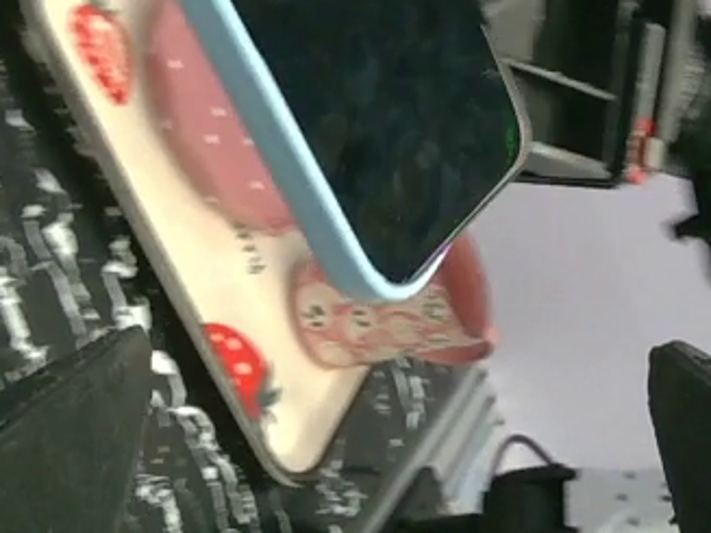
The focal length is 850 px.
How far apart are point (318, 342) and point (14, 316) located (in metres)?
0.239

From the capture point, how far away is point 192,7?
15.6 cm

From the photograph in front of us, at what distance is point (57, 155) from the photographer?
44.9 cm

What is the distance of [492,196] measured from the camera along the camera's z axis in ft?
0.660

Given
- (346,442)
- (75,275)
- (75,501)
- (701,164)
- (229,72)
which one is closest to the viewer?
(75,501)

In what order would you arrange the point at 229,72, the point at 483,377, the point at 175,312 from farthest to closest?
the point at 483,377
the point at 175,312
the point at 229,72

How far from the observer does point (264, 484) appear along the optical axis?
0.531m

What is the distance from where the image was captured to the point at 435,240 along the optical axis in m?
0.186

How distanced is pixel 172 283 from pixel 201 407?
0.075m

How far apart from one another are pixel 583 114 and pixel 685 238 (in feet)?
0.403

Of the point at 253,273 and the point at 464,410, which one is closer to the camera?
the point at 253,273

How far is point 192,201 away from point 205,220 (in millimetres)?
15

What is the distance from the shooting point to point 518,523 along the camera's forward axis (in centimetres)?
57.3

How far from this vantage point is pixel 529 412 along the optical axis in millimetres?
918

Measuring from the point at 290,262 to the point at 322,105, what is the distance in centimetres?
45.0

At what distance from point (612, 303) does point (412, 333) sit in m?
0.356

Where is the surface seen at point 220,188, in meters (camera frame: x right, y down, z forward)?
(-0.083, -0.049, 0.530)

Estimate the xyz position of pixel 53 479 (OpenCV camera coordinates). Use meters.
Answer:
(-0.039, 0.028, 0.113)

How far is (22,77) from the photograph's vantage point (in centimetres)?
44.1

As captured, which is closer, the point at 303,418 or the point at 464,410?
the point at 303,418

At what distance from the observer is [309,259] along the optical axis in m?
0.635

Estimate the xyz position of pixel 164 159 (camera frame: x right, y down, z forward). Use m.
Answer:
(-0.114, -0.064, 0.516)

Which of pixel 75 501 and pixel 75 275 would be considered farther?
pixel 75 275
